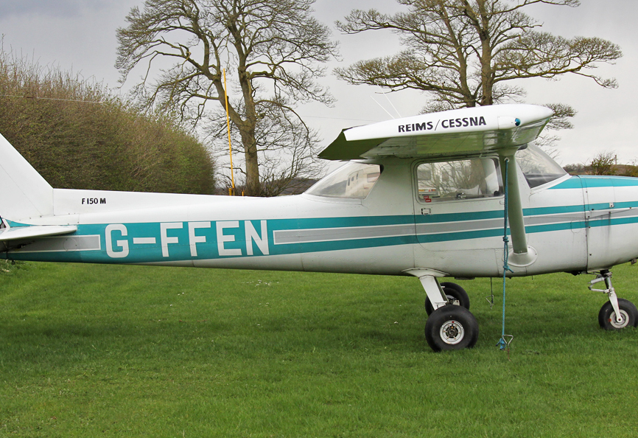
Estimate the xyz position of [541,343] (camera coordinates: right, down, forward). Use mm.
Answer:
(2493, 1390, 7462)

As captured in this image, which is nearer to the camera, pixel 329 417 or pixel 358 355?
pixel 329 417

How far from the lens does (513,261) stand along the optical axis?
24.8ft

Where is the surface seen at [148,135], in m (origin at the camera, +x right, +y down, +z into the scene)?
(-6.36, -3.12, 24.47)

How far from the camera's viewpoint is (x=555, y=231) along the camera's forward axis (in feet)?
24.9

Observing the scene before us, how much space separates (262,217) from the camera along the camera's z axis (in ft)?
25.3

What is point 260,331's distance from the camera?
8.64 meters

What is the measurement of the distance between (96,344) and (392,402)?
4.10m

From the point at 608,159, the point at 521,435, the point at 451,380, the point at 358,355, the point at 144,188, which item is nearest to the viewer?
the point at 521,435

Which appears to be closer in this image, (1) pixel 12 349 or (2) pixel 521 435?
(2) pixel 521 435

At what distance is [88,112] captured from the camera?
1993 centimetres

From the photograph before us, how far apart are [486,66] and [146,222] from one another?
16.2 m

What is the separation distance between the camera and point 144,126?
25.0 meters

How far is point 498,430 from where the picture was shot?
483 cm

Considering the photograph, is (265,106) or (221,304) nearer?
(221,304)

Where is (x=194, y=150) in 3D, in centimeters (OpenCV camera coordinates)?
(-602, -334, 3184)

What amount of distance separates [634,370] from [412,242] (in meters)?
2.59

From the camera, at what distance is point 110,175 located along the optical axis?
21.4 meters

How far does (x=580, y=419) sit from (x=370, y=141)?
3.05 meters

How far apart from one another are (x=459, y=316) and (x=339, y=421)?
2.62 meters

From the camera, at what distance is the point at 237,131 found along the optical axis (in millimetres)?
25643

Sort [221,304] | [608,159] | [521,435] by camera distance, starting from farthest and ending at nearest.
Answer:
[608,159] > [221,304] > [521,435]

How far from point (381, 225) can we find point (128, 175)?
16568mm
